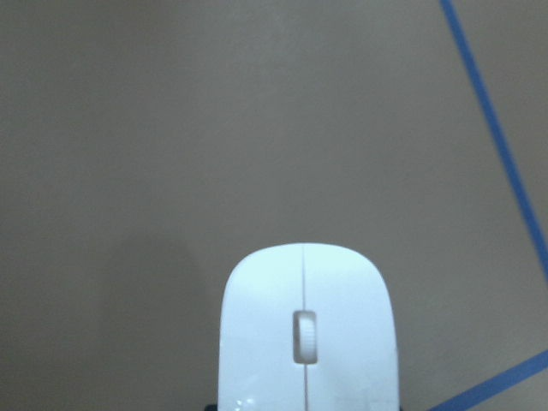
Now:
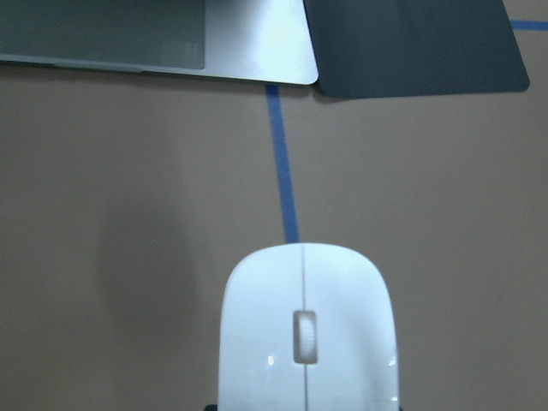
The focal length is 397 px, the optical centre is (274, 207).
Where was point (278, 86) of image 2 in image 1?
out of view
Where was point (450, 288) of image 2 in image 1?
out of view
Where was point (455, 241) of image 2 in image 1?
out of view
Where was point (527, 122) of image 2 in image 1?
out of view
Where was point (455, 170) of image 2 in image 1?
out of view
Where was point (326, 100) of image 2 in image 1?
out of view
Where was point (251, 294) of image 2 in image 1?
moved
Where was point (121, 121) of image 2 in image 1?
out of view
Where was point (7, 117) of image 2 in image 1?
out of view
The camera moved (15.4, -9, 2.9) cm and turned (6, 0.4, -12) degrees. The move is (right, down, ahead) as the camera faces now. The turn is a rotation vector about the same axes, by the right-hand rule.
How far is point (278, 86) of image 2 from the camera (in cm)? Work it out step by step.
In image 1: out of view, so can't triangulate
Depth ≈ 29.2 cm
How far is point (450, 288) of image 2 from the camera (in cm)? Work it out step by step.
In image 1: out of view, so can't triangulate
Depth ≈ 28.7 cm
